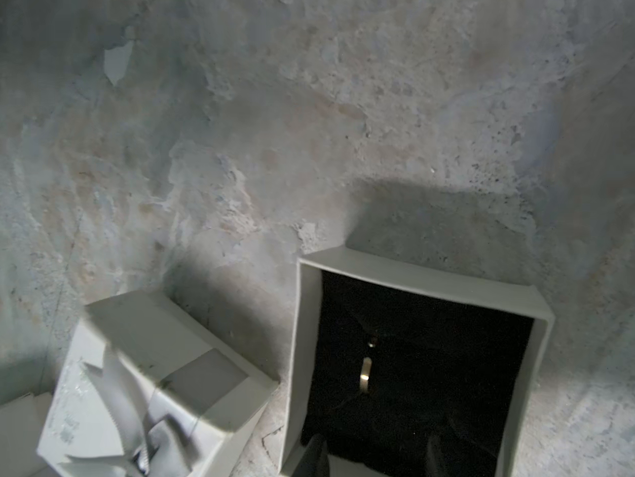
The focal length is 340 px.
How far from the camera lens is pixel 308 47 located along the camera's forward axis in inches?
5.36

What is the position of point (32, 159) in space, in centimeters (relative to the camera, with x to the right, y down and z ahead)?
(-14.7, -3.8, 21.0)

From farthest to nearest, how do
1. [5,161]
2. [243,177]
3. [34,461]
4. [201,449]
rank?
[5,161]
[34,461]
[243,177]
[201,449]

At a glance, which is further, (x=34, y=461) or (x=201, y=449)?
(x=34, y=461)

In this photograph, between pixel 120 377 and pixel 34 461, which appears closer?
pixel 120 377

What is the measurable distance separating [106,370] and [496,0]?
180 mm

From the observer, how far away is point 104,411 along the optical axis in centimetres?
14.2

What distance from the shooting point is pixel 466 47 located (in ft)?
0.366

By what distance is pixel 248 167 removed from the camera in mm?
152

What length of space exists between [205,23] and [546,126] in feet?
0.453

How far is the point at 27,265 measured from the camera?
0.220 m

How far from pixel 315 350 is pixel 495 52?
11.1cm

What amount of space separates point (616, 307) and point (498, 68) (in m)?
0.083

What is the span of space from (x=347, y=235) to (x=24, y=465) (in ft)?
0.670

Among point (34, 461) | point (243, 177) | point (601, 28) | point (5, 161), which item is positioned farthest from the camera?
point (5, 161)

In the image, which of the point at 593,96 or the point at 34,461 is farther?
the point at 34,461

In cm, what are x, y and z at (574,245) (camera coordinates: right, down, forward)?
(8.5, 0.2, 10.0)

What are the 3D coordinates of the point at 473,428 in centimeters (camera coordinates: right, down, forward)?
(5.0, 5.6, 9.9)

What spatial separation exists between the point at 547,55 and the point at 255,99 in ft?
0.352

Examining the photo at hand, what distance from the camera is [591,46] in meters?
0.096

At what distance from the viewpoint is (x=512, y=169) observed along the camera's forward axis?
0.107m

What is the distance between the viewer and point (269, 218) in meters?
0.149

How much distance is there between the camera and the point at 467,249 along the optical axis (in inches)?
4.54
